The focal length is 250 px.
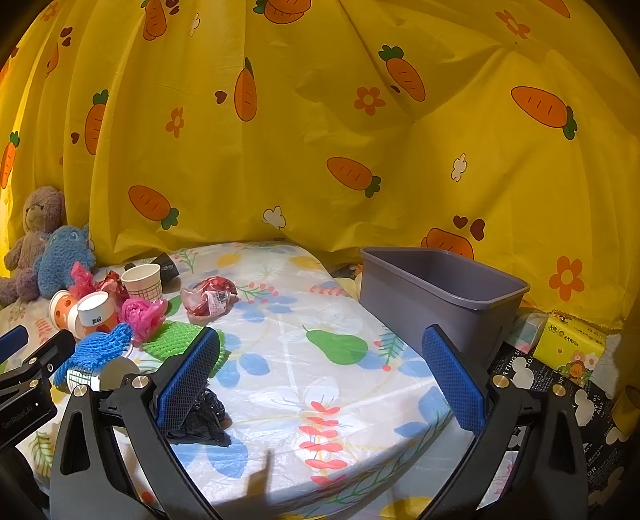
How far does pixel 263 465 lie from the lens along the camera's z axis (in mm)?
144

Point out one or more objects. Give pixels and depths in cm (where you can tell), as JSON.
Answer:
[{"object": "yellow tissue pack", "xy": [572, 348]}, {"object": "grey plastic bin", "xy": [440, 292], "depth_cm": 23.7}, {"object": "black bag", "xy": [200, 416], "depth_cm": 16.1}]

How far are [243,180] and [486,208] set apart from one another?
0.56m

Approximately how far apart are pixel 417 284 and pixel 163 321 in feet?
1.06

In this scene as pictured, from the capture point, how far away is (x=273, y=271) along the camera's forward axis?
0.49m

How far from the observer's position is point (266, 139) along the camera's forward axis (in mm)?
531

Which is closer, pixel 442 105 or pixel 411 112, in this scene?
pixel 442 105

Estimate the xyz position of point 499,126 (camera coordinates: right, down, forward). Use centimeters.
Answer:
(39.1, -29.1, 36.3)

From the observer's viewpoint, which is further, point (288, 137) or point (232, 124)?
point (288, 137)

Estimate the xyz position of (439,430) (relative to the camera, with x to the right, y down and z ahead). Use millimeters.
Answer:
(124, 171, 185)

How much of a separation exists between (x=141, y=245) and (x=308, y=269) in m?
0.45

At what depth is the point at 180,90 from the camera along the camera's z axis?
1.461 feet

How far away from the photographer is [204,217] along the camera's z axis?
577 millimetres

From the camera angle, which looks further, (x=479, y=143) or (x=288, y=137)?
(x=288, y=137)

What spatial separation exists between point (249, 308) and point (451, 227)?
0.49 metres

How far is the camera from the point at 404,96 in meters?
0.54

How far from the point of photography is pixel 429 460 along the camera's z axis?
0.610ft

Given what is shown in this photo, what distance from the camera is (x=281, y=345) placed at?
0.30m
